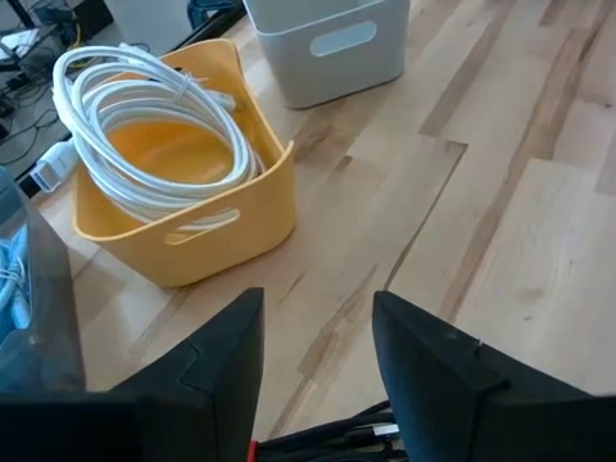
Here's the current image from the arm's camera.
How far back from the lens is the surface at column 307, row 168 (centimetres)?

35.3

camera-to-surface at column 302, row 125 minus camera-to-surface at column 55, row 281 (centimetres)?

9.6

Of the surface at column 436, row 427 and the surface at column 309, row 434, is the latter farther from the camera? (Y/N)

Y

Which of the two, the surface at column 257, row 117 or the surface at column 41, row 90, is further from the camera?

surface at column 41, row 90

How far is the surface at column 55, row 281 located from the surface at column 309, row 434 (centimetres)?

21.7

